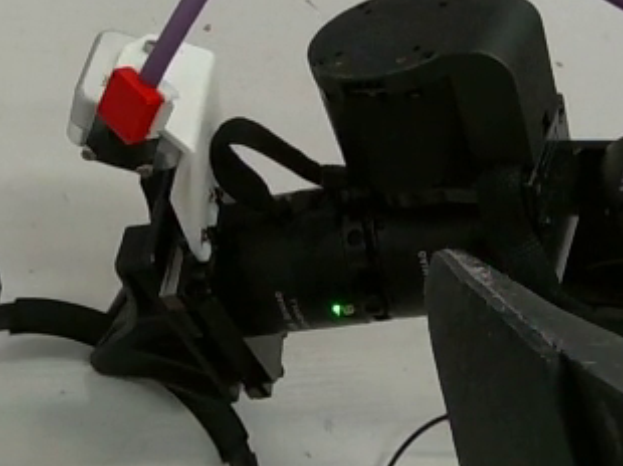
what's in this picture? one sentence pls A black robotic arm or gripper assembly with a lit green indicator, a white bracket and a red connector on a purple cable, seen against a white surface with a dark gripper finger in the foreground.
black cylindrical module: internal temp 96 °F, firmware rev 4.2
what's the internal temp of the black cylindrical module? The black cylindrical module's internal temp is 96 °F.
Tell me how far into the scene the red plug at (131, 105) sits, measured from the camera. Depth: 255 mm.
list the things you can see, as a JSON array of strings ["black robot arm or gripper assembly", "red connector", "purple cable", "white bracket", "black cables", "small green light", "black gripper finger", "white surface"]
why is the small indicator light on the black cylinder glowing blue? It's green, not blue.
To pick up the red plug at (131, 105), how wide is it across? That'd be about 20 mm.
